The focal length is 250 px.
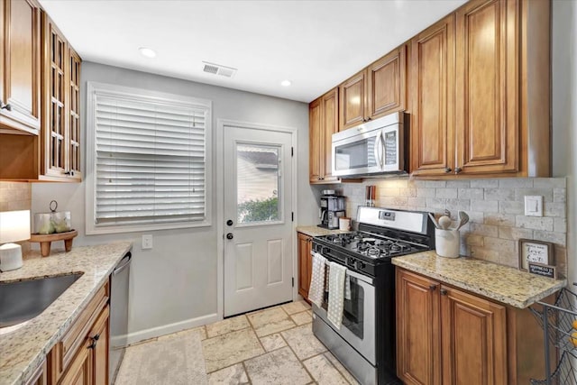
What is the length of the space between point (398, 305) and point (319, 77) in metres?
2.12

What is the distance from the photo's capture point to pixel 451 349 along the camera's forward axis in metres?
1.40

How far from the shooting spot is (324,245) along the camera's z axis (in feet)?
7.44

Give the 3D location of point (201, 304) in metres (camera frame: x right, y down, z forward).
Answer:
(-0.91, 1.17, 2.60)

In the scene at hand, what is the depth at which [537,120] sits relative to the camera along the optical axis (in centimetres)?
132

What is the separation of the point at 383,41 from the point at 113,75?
7.63ft

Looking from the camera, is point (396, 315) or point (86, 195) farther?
point (86, 195)

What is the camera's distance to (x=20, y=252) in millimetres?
1512

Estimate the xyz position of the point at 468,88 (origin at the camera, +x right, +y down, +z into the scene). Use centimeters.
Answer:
(110, -63, 152)

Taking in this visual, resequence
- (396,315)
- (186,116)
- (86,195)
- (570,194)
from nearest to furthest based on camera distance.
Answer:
(570,194), (396,315), (86,195), (186,116)

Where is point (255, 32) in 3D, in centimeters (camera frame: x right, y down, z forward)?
(-23, -114, 177)

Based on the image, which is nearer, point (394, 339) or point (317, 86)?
point (394, 339)

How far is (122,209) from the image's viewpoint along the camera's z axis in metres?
2.26

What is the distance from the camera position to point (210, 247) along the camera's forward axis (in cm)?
263

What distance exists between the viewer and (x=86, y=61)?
2.15 meters

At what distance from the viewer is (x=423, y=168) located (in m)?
1.79

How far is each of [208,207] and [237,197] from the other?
0.34 meters

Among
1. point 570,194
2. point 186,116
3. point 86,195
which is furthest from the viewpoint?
point 186,116

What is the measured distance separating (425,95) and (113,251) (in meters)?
2.63

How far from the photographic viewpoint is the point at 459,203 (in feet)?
6.18

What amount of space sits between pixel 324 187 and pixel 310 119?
92cm

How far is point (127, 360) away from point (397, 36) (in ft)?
10.9

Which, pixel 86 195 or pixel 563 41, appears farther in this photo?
pixel 86 195
